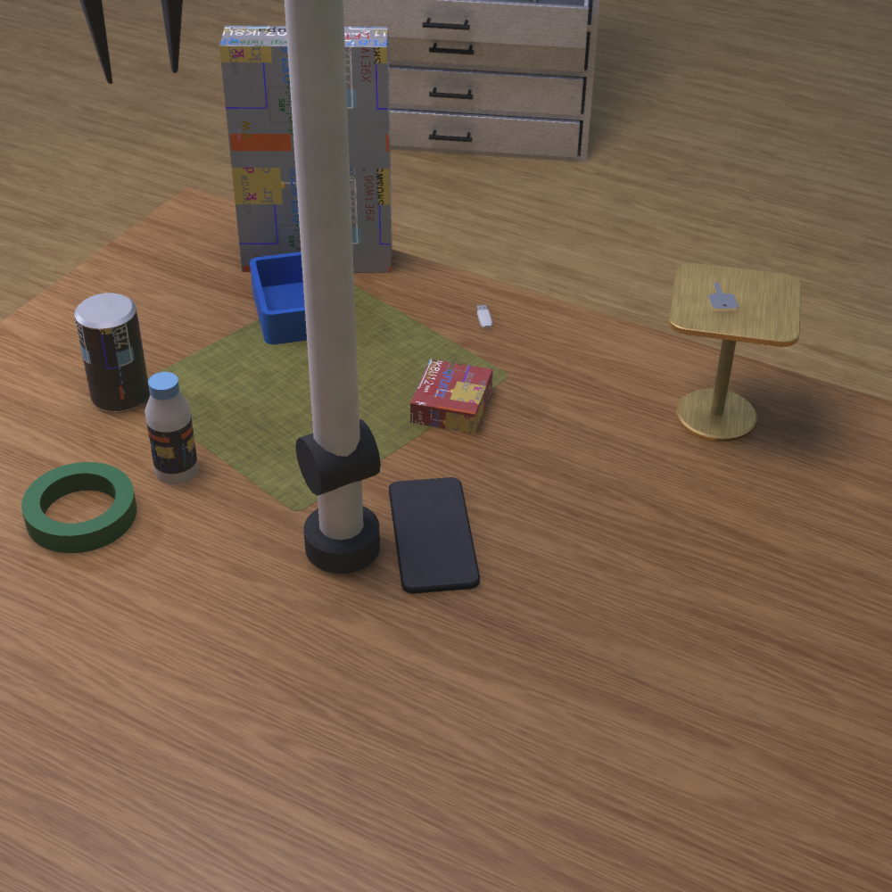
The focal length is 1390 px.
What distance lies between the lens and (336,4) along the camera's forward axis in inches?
40.24

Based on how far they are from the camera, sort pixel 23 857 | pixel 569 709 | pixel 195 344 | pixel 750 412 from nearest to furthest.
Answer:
pixel 23 857
pixel 569 709
pixel 750 412
pixel 195 344

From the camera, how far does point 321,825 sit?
115.2cm

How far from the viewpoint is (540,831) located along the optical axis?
3.771ft

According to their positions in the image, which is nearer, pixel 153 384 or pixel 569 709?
pixel 569 709

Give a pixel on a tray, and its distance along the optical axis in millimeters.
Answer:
(279, 297), 1737 millimeters

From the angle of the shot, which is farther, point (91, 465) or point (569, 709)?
point (91, 465)

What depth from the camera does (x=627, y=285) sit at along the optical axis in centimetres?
292.1

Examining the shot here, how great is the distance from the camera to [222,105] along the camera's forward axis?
3.53 metres

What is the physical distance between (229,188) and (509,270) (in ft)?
2.36

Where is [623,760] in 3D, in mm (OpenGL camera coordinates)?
(154, -272, -1205)

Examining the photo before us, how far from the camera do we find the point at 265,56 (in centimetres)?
159.7

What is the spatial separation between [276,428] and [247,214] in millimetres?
332

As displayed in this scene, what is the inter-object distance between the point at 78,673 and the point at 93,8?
2.231ft

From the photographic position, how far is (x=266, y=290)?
1.75 metres

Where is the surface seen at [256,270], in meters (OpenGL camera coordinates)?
(-0.233, 0.215, -1.709)

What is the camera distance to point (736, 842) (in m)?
1.14

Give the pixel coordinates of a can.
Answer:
[112, 351]

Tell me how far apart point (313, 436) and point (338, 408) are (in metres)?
0.06
